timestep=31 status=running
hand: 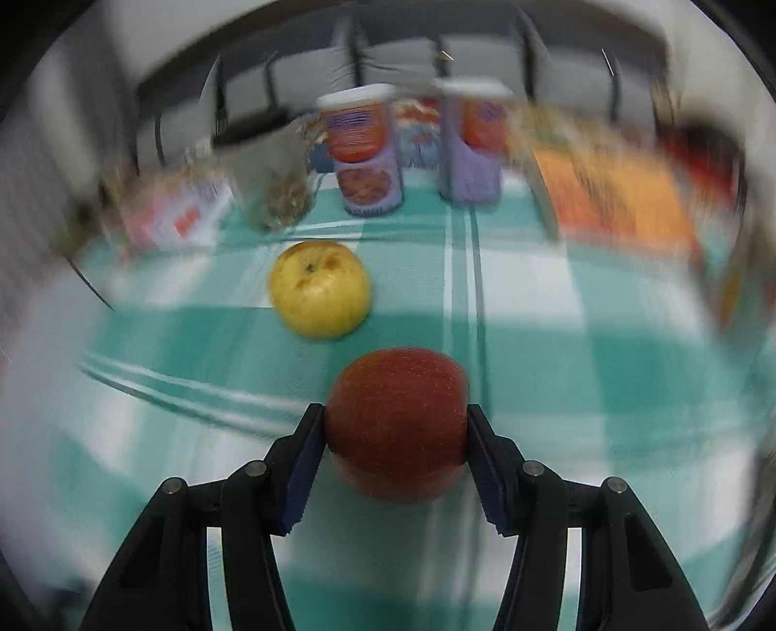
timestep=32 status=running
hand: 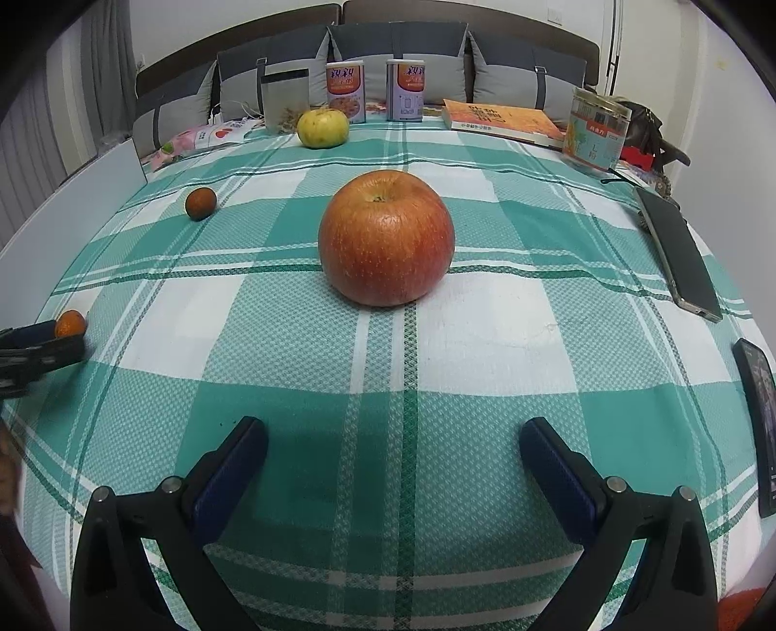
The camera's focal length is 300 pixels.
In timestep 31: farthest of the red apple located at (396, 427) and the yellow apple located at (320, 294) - The yellow apple.
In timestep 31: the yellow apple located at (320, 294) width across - 6.1 cm.
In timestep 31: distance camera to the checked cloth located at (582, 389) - 15.1 cm.
